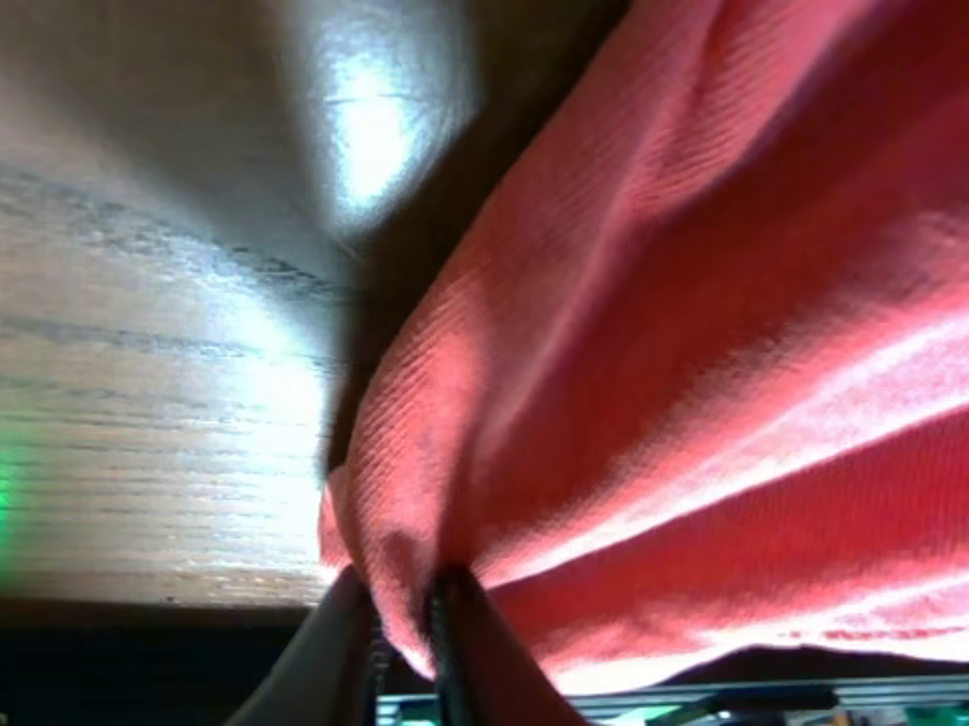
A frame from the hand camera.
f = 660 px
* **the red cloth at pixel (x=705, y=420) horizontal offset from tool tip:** 3.9 cm to the right.
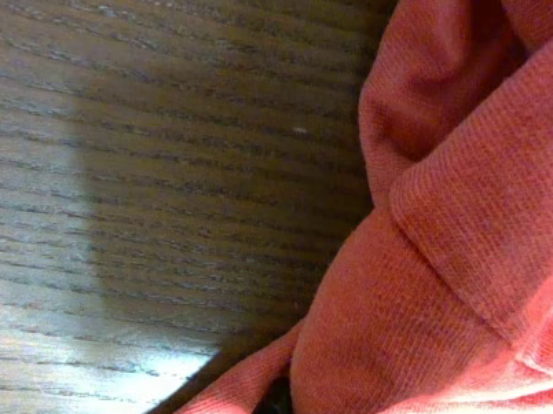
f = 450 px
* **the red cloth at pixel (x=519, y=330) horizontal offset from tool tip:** 4.1 cm to the right.
